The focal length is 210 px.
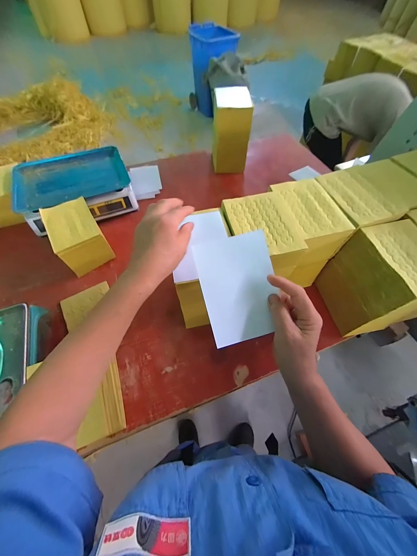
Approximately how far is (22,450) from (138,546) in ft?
0.456

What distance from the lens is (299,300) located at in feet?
0.941

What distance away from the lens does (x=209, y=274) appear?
12.22 inches

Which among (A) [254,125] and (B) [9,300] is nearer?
(B) [9,300]

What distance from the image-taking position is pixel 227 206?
17.32 inches

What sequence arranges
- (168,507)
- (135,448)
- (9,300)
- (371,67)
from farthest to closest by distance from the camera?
(371,67)
(135,448)
(9,300)
(168,507)

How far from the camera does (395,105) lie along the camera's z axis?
3.768 feet

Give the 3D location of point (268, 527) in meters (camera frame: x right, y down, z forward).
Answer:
(0.053, 0.220, 0.189)

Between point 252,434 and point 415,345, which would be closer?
point 252,434

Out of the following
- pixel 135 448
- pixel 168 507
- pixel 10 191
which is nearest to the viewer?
pixel 168 507

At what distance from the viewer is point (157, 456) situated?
3.522 ft

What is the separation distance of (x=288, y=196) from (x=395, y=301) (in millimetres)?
282

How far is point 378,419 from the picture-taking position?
1.169m

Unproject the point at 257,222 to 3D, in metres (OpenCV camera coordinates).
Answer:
(0.096, -0.109, 0.419)

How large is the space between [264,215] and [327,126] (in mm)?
1280

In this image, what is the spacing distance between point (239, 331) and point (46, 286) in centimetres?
57.7

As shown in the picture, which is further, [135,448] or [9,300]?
[135,448]

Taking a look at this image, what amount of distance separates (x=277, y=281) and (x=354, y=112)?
1.505 metres

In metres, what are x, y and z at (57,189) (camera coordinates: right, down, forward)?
(-0.459, -0.270, 0.650)

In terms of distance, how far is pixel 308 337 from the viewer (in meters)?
0.278

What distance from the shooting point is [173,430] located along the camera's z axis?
1.133 metres

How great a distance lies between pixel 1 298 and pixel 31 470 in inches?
21.50

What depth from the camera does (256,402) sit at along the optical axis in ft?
3.935
